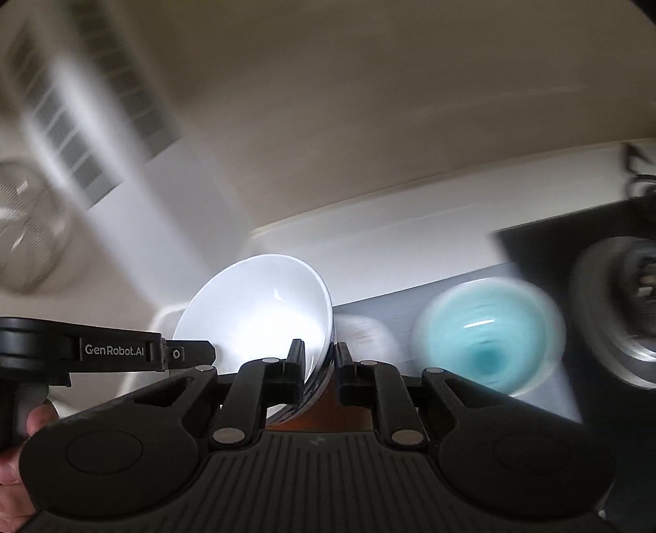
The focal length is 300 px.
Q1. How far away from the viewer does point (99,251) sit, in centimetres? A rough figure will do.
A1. 36 cm

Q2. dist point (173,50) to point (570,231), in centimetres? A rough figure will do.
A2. 58 cm

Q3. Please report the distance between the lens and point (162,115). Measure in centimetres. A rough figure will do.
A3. 34 cm

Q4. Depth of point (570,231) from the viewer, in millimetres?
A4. 297 mm

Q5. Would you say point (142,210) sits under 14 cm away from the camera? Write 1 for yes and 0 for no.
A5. 0

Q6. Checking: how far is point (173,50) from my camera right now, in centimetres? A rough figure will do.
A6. 30 cm

